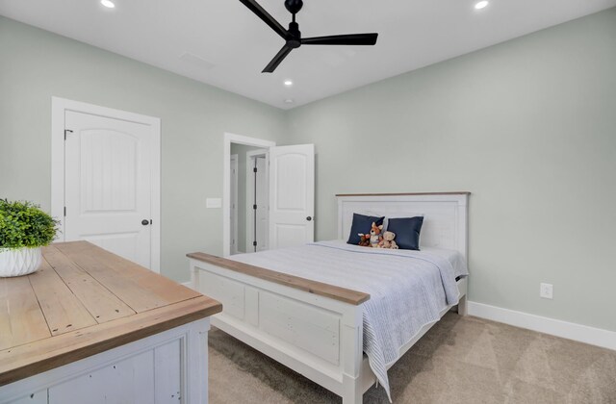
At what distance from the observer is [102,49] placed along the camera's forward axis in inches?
113

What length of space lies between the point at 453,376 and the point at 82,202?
11.5 ft

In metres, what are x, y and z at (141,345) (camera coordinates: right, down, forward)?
(-0.43, 0.37, 0.73)

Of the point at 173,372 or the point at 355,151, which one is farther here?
the point at 355,151

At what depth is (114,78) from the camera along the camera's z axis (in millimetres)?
2957

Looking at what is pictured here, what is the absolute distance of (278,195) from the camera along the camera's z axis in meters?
4.39

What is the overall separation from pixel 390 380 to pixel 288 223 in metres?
2.71

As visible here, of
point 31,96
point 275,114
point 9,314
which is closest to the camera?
point 9,314

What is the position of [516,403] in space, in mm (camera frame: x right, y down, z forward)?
(1203, 1164, 1646)

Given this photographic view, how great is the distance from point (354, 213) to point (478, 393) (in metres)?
2.26

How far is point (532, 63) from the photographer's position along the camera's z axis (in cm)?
261

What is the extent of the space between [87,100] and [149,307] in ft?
9.53

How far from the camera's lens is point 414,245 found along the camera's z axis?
2889mm

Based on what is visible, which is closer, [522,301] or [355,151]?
[522,301]

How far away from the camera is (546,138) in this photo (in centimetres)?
254

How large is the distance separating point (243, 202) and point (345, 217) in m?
2.54

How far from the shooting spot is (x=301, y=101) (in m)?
4.42

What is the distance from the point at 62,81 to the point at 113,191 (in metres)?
1.10

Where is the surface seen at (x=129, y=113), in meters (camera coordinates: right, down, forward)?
(-1.91, -0.95, 3.05)

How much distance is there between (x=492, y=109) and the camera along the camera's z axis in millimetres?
2818

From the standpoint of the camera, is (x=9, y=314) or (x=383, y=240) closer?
(x=9, y=314)

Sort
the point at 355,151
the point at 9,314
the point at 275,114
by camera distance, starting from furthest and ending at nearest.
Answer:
the point at 275,114 > the point at 355,151 > the point at 9,314

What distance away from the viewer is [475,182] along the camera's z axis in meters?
2.92
